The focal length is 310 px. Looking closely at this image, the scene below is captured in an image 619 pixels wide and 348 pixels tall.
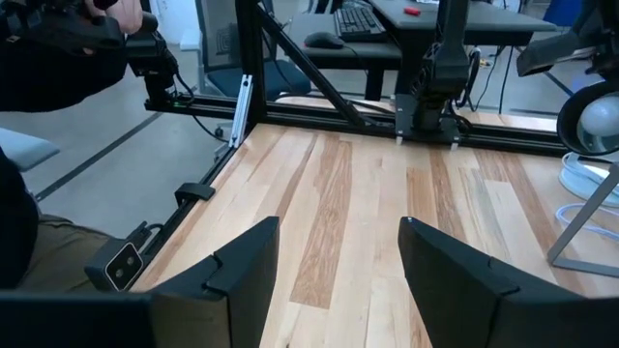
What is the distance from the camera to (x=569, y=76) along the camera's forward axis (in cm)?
360.9

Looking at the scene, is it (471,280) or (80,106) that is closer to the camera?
(471,280)

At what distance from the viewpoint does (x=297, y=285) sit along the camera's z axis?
0.371 m

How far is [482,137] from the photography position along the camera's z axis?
629 millimetres

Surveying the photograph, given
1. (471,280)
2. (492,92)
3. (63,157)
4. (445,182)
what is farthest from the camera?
(492,92)

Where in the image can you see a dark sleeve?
(48, 58)

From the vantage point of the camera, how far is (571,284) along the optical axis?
1.233ft

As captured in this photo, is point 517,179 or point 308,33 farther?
point 308,33

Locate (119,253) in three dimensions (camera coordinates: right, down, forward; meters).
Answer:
(-0.209, 0.085, 0.343)

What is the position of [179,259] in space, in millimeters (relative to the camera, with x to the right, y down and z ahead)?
(-165, 106, 399)

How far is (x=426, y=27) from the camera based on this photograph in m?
0.898

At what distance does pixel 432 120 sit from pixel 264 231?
60.1cm

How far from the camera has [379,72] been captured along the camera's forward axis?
39.58 inches

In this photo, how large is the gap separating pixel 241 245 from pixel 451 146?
0.625m

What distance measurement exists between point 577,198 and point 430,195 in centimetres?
23.9

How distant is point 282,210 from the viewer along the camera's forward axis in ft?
1.561

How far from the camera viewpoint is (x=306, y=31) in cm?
109.5

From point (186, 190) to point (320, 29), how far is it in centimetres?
84.3
